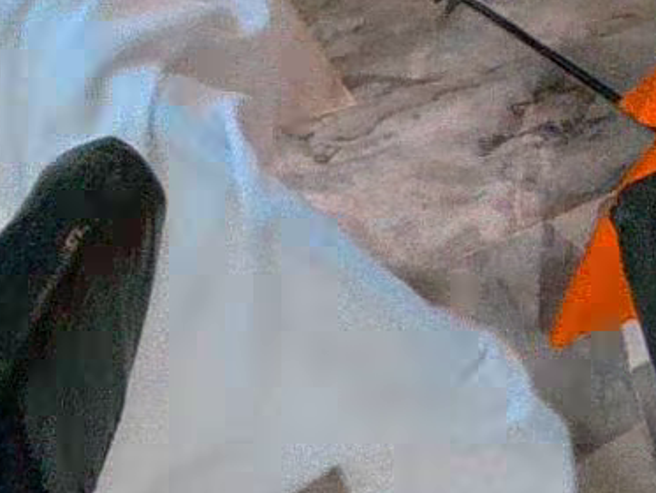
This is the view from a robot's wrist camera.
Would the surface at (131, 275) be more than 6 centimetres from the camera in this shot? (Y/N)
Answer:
Y.
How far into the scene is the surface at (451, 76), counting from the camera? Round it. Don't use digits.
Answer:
One hundred thirteen centimetres.
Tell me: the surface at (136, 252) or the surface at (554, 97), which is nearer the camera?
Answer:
The surface at (136, 252).
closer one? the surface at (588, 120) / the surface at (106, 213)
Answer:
The surface at (106, 213).
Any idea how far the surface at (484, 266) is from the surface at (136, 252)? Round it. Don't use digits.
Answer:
Ninety-one centimetres.
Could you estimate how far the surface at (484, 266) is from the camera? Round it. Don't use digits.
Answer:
Ninety-six centimetres.
